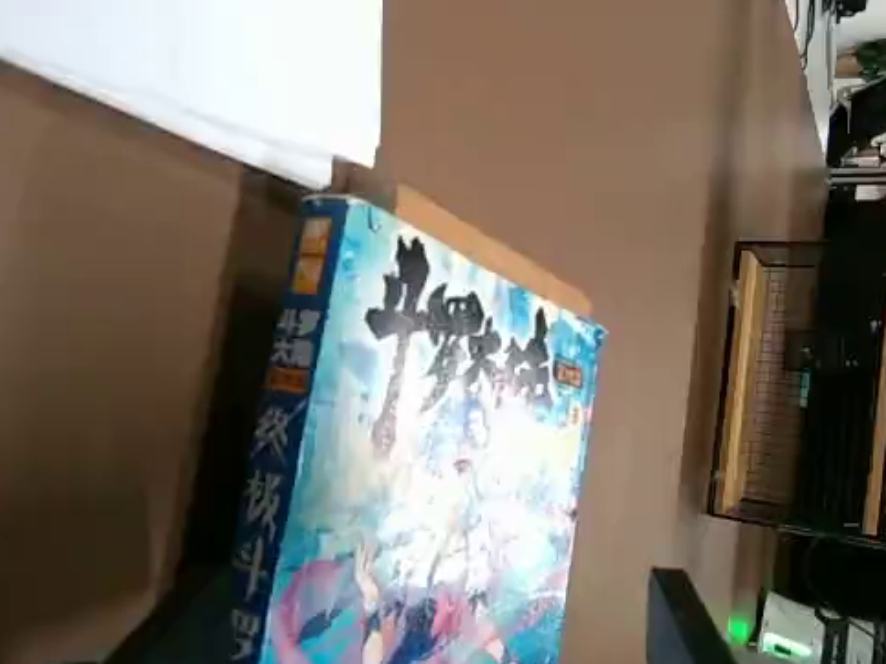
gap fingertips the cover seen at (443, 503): 0.04 m
